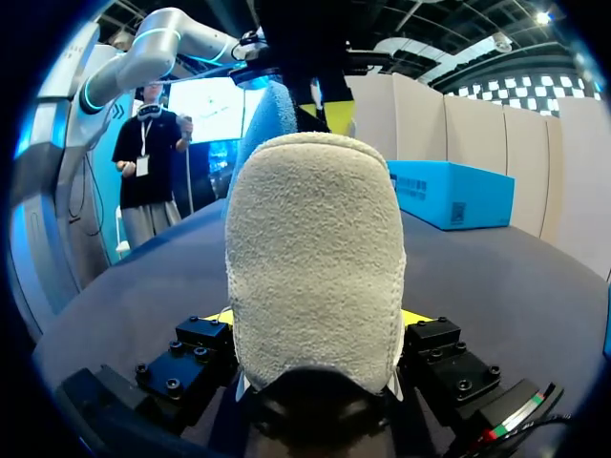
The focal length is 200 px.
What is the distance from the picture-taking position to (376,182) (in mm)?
65

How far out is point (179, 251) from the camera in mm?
284

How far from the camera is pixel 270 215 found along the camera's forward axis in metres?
0.062

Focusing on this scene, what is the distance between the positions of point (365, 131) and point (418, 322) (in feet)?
6.152

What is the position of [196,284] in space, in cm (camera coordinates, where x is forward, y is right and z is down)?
(19.6, -14.2, 5.8)

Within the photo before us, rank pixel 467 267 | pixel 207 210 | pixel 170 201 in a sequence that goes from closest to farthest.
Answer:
pixel 467 267 < pixel 207 210 < pixel 170 201

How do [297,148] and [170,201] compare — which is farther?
[170,201]

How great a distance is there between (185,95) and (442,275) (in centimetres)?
206.3

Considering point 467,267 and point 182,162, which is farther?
point 182,162

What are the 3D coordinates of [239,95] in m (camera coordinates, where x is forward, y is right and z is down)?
(1.391, -0.722, -1.255)

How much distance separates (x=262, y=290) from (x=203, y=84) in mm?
2026

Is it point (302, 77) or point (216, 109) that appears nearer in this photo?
point (302, 77)

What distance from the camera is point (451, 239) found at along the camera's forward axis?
0.311 meters

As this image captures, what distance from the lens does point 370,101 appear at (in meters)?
1.528

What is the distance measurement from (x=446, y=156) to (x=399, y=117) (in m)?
0.787

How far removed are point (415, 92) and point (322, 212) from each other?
7.320ft

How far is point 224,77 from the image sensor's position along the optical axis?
1247mm

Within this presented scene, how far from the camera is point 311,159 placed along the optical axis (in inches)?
2.41

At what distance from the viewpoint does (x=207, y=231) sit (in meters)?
0.385

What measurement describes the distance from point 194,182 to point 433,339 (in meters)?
2.082

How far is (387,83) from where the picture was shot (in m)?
1.433

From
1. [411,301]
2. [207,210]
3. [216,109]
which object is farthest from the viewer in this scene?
[216,109]

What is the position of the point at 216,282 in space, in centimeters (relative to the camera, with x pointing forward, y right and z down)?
(20.4, -11.7, 5.5)
